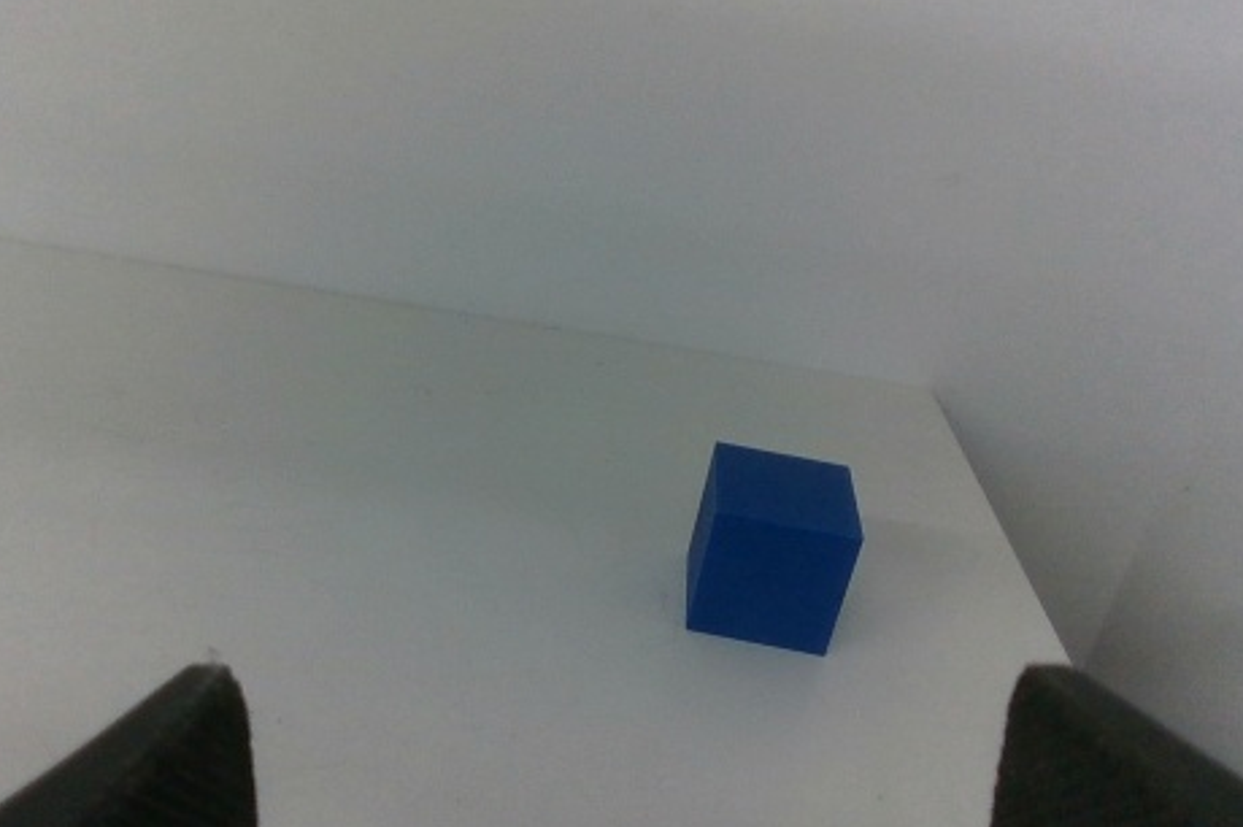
the blue cube width, estimated	52 mm
the blue cube distance to camera	397 mm
